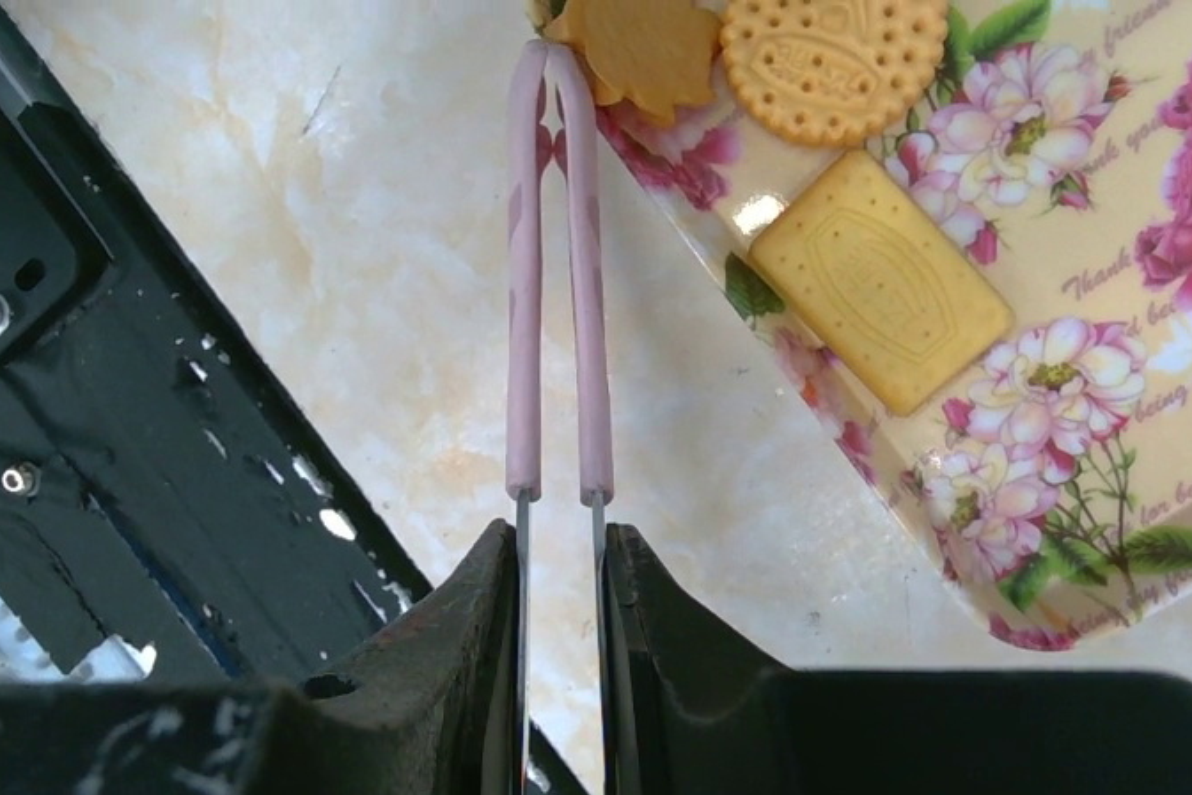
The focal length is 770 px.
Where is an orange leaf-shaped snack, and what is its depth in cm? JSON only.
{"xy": [646, 50], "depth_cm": 17.1}
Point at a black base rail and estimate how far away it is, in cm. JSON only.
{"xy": [52, 320], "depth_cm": 22.1}
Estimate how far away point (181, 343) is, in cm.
22.1
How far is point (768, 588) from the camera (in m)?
0.208
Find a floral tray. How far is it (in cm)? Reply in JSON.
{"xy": [1116, 444], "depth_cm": 18.4}
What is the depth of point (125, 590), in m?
0.233
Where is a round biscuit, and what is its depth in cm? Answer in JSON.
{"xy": [832, 62], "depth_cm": 16.8}
